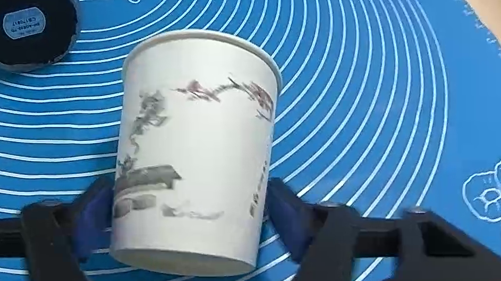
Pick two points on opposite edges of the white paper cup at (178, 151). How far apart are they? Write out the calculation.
Physical size ≈ 5.1 cm
Opposite edges: (118, 147), (269, 158)
Size in the image = √((269 − 118)² + (158 − 147)²) = 151 px
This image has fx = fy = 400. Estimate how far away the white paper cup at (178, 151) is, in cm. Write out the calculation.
Depth = focal length × physical size ÷ size in the image = 400 × 5.1 ÷ 151 = 13.5 cm
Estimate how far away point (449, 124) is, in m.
0.209
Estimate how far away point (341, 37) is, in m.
0.260
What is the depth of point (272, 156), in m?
0.193
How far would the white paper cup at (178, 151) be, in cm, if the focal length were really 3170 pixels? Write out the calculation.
Depth = focal length × physical size ÷ size in the image = 3170 × 5.1 ÷ 151 = 107.1 cm
